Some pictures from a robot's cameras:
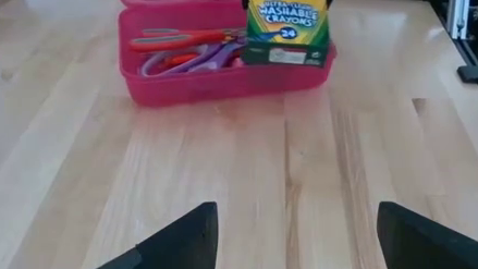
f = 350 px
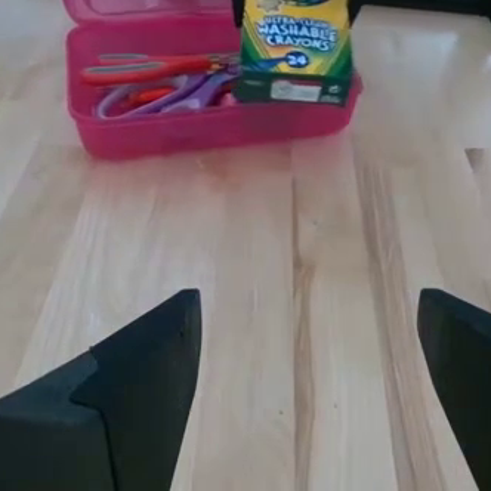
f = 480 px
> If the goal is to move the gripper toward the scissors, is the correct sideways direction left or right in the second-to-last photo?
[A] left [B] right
[A] left
